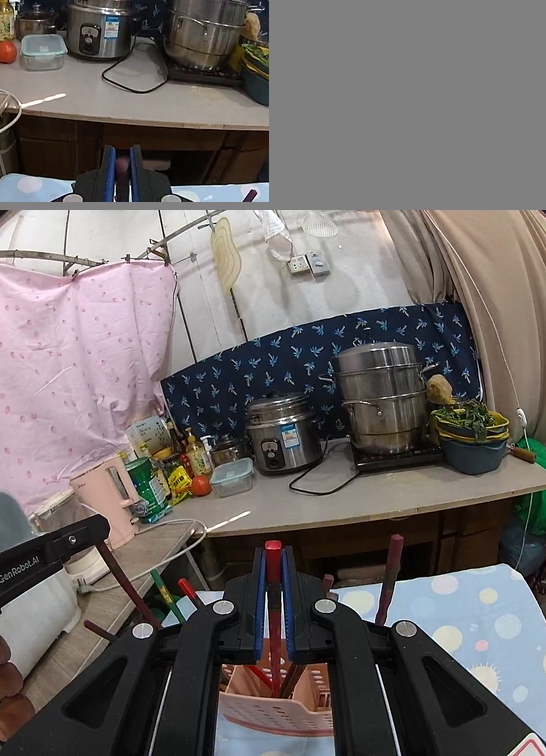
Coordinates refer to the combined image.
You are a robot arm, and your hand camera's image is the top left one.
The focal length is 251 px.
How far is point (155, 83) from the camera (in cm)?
78.4
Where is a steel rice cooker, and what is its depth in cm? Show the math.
Location: (102, 26)
Edges: (67, 19), (133, 23)
Apparent size = sqrt((133 - 67)**2 + (23 - 19)**2) = 66 px
Physical size ~ 22.8 cm
Distance = focal length * physical size / apparent size = 251 * 22.8 / 66 = 86.7 cm
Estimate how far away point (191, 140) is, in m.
0.784
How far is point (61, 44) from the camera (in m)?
0.812
